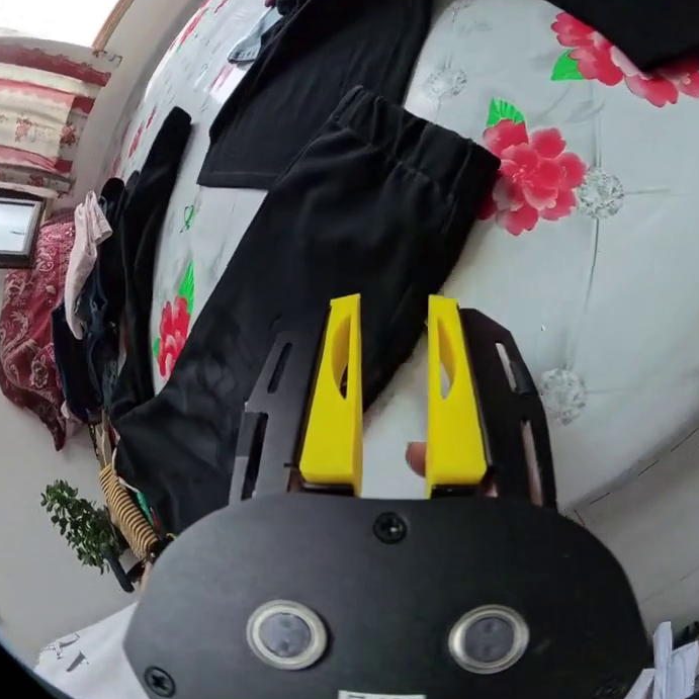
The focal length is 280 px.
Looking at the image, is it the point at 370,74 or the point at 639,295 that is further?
the point at 370,74

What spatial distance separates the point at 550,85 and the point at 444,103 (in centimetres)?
8.9

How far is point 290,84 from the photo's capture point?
0.806 ft

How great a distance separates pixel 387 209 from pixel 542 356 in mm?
144

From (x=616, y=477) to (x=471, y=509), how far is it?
0.589ft

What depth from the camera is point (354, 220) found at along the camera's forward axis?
195 millimetres

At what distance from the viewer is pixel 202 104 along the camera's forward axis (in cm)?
40.1

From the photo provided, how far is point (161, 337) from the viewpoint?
0.499 m

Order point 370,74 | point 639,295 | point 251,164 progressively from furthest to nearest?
point 251,164 → point 370,74 → point 639,295

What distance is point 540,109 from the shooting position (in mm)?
124

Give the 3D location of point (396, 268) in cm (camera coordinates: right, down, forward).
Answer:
(3.1, -5.4, 18.5)

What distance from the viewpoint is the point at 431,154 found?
16.0cm

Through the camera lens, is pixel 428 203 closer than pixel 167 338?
Yes

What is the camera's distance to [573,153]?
0.120 meters

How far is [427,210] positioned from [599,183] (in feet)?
0.400

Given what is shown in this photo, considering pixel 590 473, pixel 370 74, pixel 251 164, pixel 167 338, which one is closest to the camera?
pixel 590 473

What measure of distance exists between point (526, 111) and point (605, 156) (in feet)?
0.220

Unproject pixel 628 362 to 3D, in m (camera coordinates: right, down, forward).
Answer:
(0.168, 0.015, 0.121)

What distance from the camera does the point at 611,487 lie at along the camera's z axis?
12.9cm

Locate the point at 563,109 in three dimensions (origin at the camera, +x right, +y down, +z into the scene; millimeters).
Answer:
(149, -166, 115)

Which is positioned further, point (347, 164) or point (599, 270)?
point (347, 164)

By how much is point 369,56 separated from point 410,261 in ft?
0.757

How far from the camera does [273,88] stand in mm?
263
